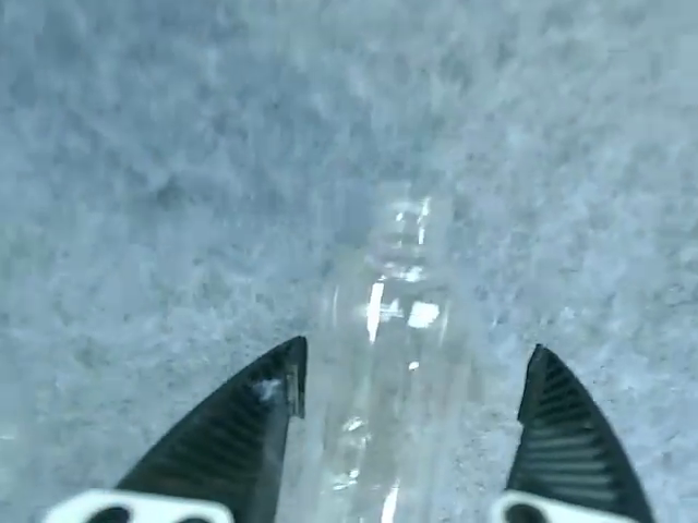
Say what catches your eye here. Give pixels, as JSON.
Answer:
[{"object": "clear bottle", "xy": [383, 316]}]

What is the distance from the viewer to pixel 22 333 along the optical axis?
148 mm

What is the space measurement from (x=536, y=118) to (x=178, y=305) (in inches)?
4.45

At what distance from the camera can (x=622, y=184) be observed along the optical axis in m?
0.14

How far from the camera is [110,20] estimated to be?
119mm

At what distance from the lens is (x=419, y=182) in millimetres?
134

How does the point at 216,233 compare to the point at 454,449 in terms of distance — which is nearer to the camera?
the point at 216,233

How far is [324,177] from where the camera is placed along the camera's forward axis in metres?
0.13

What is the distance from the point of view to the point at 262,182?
0.436 ft

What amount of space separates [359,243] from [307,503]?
99mm

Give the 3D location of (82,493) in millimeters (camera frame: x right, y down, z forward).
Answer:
(-97, 80, 171)

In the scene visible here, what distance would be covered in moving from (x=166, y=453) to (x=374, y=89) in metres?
0.09

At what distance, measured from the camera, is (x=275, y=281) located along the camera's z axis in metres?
0.14

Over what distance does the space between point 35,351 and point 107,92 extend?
0.272 ft

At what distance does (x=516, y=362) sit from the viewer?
0.507ft

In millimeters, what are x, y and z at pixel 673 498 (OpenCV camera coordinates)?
(112, 85, 176)

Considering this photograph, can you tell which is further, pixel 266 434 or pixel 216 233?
pixel 216 233
